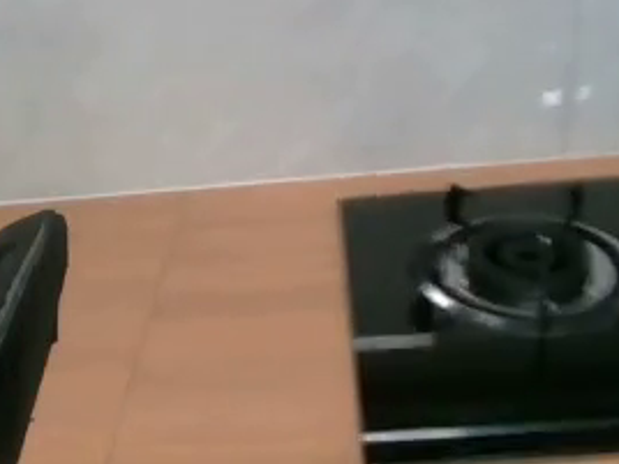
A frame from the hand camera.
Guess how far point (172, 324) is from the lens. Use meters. Roughly 0.692 meters from the viewpoint.
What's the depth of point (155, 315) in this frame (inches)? The depth is 27.9 inches.
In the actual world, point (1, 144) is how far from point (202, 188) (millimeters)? About 260 millimeters, straight-line.
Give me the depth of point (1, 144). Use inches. Roughly 37.7 inches from the viewpoint.
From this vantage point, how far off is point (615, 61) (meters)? 0.924 meters from the camera.
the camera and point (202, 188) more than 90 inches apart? No
